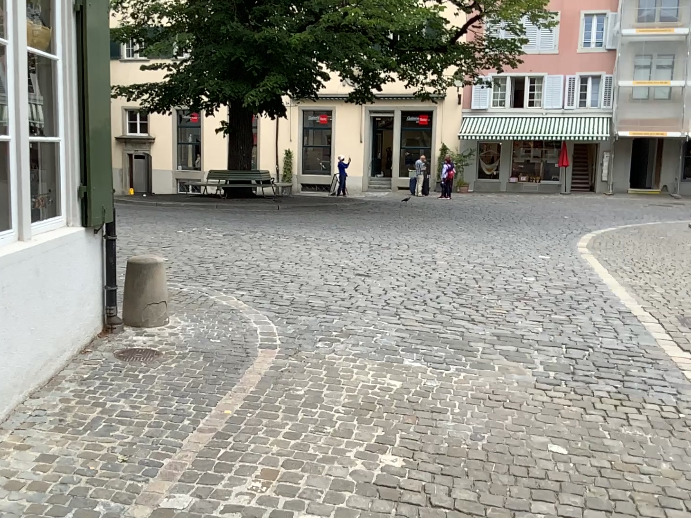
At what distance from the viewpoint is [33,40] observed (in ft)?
12.7

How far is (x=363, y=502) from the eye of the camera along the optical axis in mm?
3083

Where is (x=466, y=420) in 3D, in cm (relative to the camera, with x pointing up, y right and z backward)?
(-87, 65, -412)

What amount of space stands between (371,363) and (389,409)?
81cm

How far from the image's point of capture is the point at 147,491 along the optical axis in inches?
119

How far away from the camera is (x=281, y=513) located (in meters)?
2.95

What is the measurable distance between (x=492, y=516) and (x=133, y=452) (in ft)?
5.12

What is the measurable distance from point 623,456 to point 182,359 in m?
2.57

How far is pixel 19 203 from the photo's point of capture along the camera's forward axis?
385 centimetres

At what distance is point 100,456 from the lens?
10.7ft

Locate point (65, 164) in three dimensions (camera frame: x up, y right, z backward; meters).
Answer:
(0.56, -1.66, -4.38)

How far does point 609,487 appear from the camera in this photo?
3.41 metres

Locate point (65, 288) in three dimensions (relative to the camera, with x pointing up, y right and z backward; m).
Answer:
(-0.17, -1.62, -4.30)

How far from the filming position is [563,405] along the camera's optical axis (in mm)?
4477

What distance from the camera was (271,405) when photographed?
409cm
